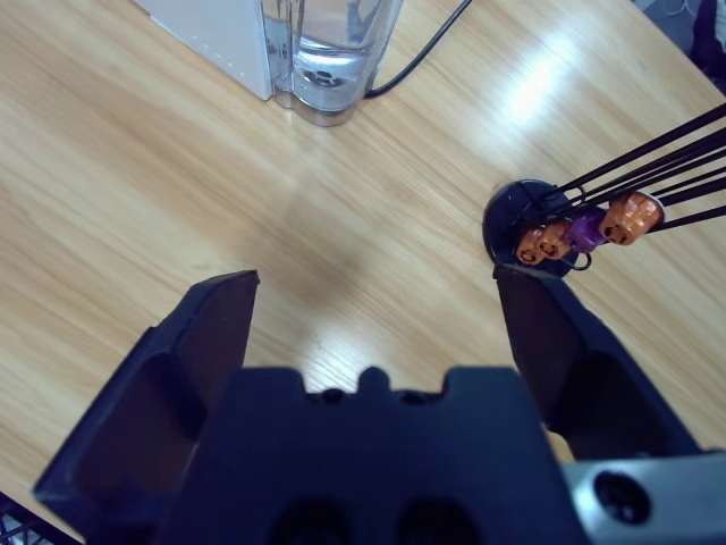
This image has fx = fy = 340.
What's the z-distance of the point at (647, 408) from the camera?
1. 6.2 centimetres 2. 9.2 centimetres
1.
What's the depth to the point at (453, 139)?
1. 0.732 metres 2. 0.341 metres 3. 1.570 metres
2.
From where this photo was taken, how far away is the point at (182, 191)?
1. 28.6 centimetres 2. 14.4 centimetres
1.
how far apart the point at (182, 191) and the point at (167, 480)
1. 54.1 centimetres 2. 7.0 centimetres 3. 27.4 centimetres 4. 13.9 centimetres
3.
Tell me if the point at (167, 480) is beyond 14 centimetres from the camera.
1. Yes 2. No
2.
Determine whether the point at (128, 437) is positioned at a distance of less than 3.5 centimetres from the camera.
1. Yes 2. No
2.
